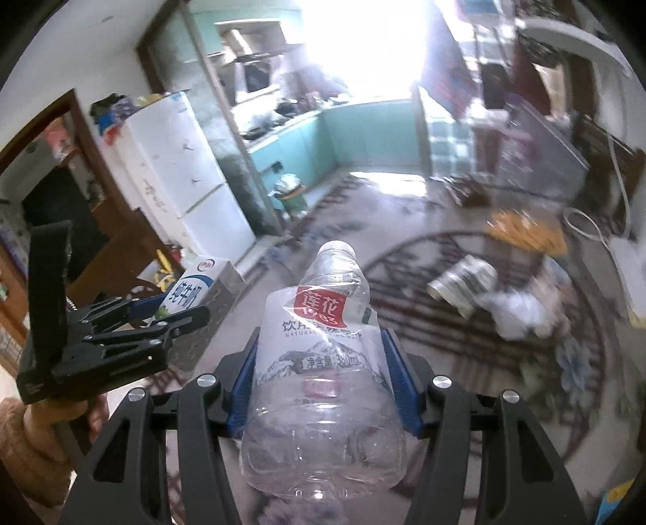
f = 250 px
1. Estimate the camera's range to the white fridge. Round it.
Depth: 145 centimeters.
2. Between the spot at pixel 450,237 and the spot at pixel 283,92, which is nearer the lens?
The spot at pixel 450,237 is closer.
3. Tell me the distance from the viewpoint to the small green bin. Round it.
About 201 centimeters.
